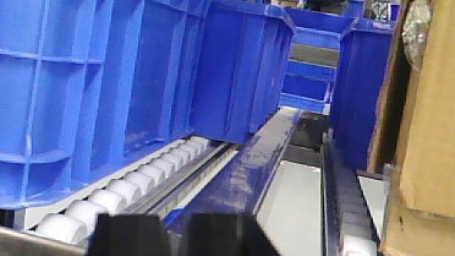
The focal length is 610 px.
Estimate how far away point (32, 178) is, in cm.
34.5
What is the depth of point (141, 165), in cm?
54.0
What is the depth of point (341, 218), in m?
0.490
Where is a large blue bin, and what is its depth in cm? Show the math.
Location: (366, 39)
Edges: (343, 159), (370, 20)
Apparent size = √((370 - 343)² + (159 - 20)²) = 142 px
Actual size ≈ 16.6 cm
Distance from the camera = focal length · actual size / apparent size = 610 · 16.6 / 142 = 71.3 cm
